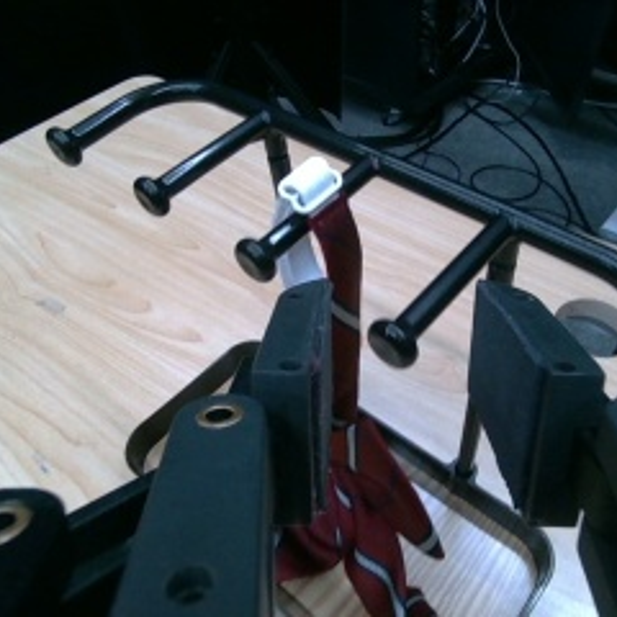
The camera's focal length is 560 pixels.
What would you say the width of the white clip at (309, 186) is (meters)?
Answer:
About 0.011 meters, judging by the image.
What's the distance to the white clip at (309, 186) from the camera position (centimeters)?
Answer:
14.4 centimeters.
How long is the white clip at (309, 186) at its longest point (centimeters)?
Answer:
Looks like 1.5 centimeters.
